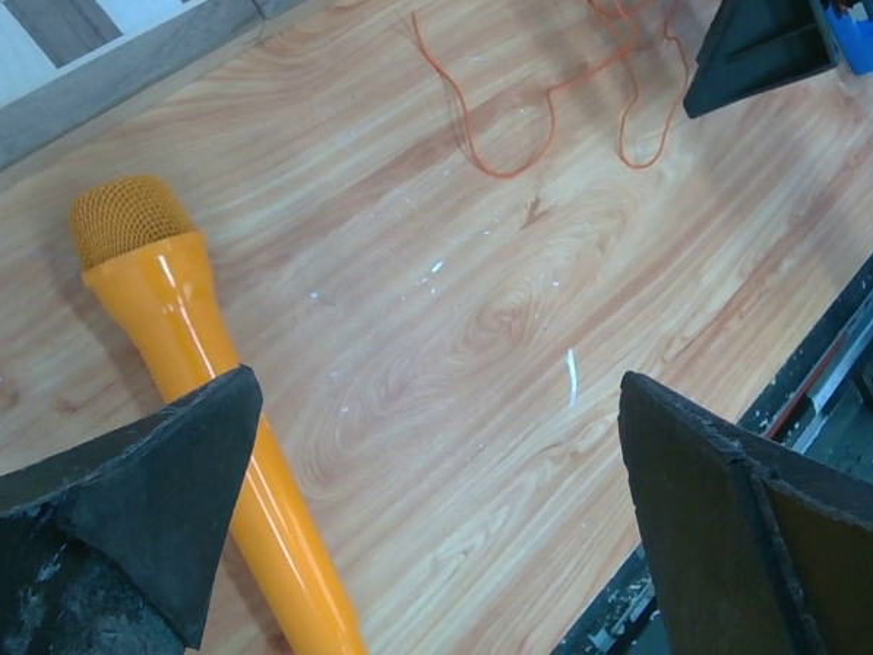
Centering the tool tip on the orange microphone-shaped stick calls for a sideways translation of 11.2cm to the left.
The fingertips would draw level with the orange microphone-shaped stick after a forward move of 8.9cm.
